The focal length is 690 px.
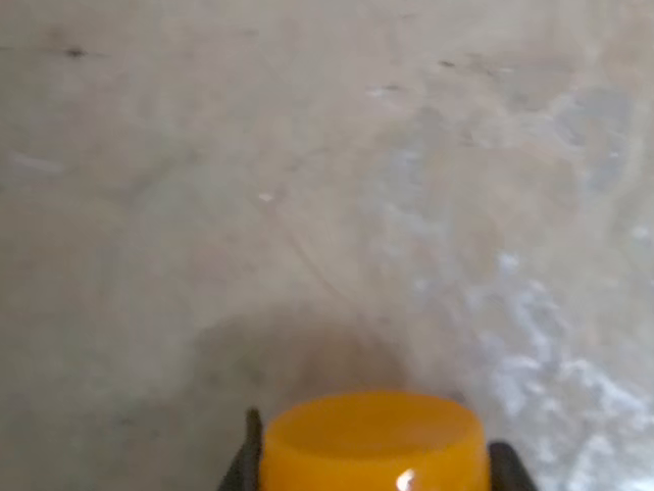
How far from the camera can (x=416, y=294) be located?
10.8cm

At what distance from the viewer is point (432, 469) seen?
8.0 cm

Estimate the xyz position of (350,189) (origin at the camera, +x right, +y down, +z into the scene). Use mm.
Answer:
(4, -9, 108)

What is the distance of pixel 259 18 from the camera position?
0.109 m

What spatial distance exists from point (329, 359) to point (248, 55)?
4.6 centimetres

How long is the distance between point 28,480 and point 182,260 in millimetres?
35

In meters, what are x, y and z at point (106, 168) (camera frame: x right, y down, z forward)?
(-0.034, -0.012, 0.111)

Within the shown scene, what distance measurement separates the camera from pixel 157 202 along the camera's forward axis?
0.110 meters

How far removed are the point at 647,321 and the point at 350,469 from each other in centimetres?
5.5

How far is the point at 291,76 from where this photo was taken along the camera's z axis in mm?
109

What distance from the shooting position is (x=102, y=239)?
0.110m

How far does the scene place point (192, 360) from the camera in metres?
0.110

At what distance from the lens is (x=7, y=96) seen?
0.366 feet

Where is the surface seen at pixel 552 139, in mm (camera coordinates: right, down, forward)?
(36, -16, 107)

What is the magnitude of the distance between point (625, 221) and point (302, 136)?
0.053 m

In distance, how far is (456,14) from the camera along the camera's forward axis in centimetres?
10.8

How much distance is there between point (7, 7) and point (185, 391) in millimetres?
64
